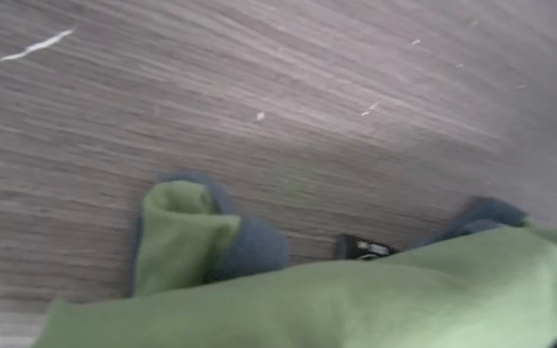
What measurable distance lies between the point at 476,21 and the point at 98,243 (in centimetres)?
21.6

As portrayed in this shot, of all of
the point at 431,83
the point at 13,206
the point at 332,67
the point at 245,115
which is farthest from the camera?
the point at 431,83

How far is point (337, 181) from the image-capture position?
0.559 feet

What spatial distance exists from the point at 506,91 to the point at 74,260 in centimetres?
24.2

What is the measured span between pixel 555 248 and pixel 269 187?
0.10 meters

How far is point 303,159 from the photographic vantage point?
0.522 ft

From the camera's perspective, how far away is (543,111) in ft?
0.85

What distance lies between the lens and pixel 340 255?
0.562 feet

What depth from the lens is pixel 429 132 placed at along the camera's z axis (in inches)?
7.96

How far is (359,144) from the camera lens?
17.7 cm

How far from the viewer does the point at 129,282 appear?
0.12m

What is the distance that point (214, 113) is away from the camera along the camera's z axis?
135mm

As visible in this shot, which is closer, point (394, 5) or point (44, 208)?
point (44, 208)

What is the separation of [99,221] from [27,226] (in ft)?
0.07

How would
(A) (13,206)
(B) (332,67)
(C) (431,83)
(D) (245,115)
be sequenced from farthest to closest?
(C) (431,83), (B) (332,67), (D) (245,115), (A) (13,206)

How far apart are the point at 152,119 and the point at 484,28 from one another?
18.8 cm

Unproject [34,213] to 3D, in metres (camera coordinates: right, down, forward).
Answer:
(-0.079, 0.012, 0.100)

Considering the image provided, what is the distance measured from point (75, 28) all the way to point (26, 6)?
0.01 meters

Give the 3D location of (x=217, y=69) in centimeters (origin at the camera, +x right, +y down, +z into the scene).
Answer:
(-2.4, -3.7, 13.4)

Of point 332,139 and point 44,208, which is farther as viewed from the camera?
point 332,139

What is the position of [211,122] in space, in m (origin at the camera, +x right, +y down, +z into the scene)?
(-0.026, -0.019, 0.134)

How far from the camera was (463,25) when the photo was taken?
211mm

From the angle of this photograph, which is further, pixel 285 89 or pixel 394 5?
pixel 394 5
